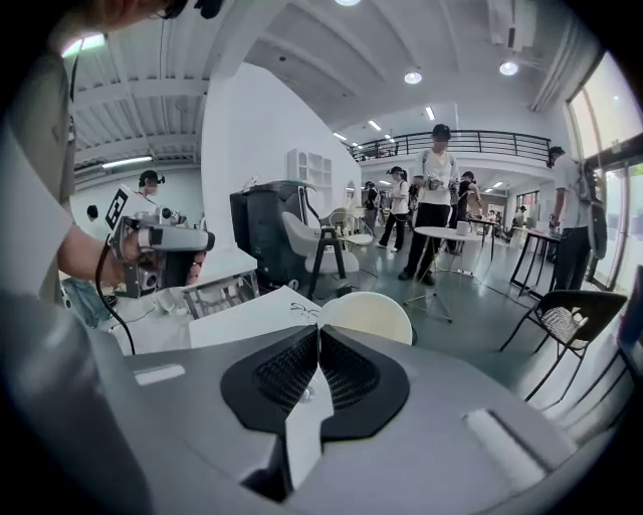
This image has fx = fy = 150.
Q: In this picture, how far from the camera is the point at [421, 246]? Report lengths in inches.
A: 56.8 in.
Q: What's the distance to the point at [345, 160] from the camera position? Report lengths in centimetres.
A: 346.8 cm.
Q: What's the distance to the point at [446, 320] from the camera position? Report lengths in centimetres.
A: 93.2 cm.
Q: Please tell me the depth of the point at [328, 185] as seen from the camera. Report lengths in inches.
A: 121.7 in.
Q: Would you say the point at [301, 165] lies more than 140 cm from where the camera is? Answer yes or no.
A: Yes.
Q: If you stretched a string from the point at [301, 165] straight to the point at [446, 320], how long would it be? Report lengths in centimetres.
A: 298.8 cm.
